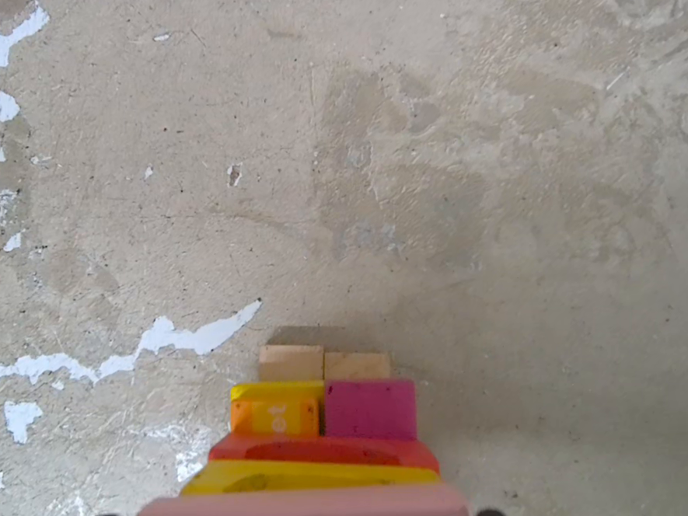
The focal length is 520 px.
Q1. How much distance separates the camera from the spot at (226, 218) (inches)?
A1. Its depth is about 8.7 in.

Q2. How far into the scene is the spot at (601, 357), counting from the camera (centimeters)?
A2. 21.7 cm or so.

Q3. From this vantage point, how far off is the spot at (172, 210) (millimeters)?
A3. Its depth is about 219 mm.

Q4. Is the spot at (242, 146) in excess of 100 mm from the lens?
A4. Yes.

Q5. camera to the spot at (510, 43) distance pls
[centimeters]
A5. Depth: 23.5 cm.

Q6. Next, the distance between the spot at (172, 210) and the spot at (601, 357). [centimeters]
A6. Around 18.2 cm.

